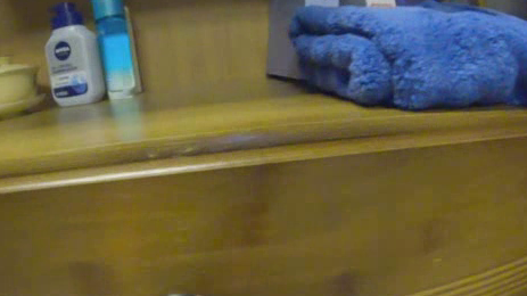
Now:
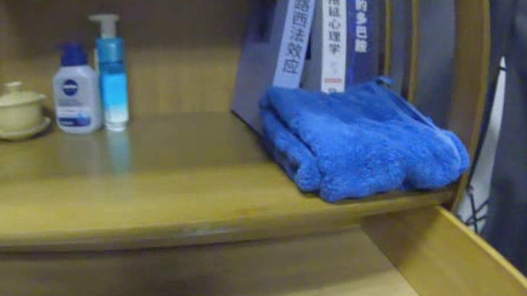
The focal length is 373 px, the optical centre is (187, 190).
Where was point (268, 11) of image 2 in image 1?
out of view
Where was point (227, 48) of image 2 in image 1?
[251, 3]
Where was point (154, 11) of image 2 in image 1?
out of view
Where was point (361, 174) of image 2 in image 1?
[454, 56]
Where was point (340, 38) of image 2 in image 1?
out of view
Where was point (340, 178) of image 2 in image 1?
[423, 60]
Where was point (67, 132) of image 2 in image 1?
[64, 104]
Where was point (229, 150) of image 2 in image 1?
[257, 93]
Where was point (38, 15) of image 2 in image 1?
out of view
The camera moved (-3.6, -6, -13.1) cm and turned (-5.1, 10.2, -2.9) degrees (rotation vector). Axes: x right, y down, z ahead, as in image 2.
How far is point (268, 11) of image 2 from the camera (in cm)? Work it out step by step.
Same point in image 1: out of view, so can't triangulate
Depth by eye ≈ 43.9 cm
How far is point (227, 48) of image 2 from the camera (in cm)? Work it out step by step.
Same point in image 1: (251, 3)
Lens distortion: too large to triangulate
Depth by eye ≈ 54.2 cm
